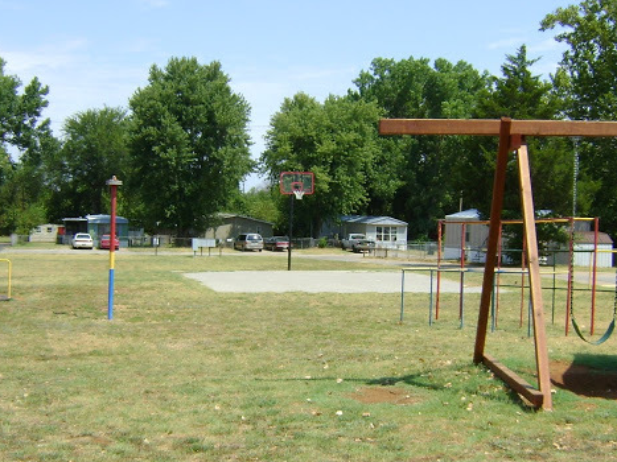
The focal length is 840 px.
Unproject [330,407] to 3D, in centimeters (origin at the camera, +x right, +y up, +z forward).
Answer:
(22, -173, 820)

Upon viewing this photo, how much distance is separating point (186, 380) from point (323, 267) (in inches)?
1223

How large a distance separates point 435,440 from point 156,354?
19.4ft

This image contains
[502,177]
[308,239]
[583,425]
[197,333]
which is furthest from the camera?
[308,239]

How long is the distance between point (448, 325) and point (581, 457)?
9.22m

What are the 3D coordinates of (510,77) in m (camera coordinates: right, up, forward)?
(10.53, 8.01, 43.81)

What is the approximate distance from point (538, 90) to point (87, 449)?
3940 cm

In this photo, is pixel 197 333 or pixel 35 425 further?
pixel 197 333

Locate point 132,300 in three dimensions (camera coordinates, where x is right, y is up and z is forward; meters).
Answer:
(-4.26, -1.69, 20.43)

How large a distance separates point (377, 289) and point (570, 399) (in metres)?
16.2

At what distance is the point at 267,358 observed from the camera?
1145cm

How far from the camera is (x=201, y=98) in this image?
7255 cm

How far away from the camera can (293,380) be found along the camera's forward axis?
9.68 metres

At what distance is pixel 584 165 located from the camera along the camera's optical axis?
53.0m

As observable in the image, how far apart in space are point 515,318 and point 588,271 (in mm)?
23129

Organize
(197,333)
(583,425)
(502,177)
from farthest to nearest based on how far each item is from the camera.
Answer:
(197,333), (502,177), (583,425)

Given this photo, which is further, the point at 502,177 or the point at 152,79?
the point at 152,79

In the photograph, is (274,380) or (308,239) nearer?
(274,380)

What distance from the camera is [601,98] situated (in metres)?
54.8

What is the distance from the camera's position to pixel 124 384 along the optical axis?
9525mm

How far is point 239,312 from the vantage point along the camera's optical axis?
57.9 ft

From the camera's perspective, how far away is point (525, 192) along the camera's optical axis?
889 cm

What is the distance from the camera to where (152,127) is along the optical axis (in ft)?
233
